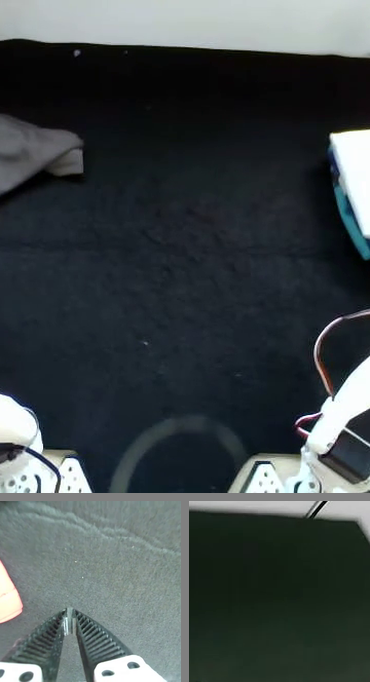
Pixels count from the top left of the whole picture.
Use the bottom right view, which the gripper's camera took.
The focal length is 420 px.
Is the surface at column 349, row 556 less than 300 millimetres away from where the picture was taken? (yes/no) no
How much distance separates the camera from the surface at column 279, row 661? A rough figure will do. 29 centimetres
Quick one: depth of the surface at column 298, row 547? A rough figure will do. 37 centimetres
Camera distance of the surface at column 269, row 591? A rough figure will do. 33 centimetres
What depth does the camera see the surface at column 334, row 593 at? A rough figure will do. 36 centimetres
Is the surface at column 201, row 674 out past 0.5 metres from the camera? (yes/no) no
